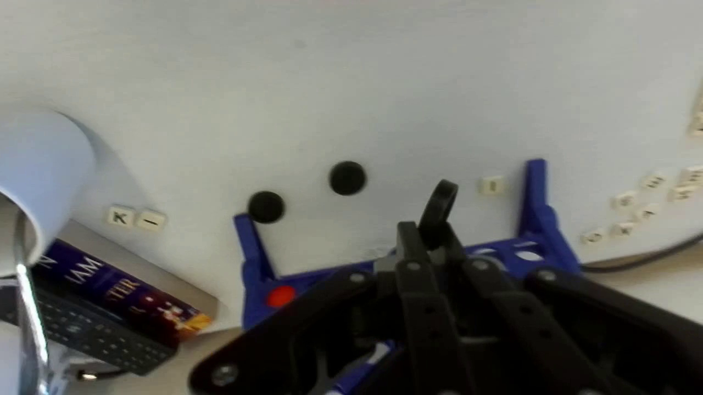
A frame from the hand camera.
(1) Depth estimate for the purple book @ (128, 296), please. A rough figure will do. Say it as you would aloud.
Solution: Thirty-six centimetres.
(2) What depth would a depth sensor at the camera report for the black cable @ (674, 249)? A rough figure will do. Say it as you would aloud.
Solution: Forty-four centimetres.
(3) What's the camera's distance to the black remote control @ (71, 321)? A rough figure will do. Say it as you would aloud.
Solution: Thirty-four centimetres.
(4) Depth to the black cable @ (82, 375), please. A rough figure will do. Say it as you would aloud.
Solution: Forty-three centimetres.
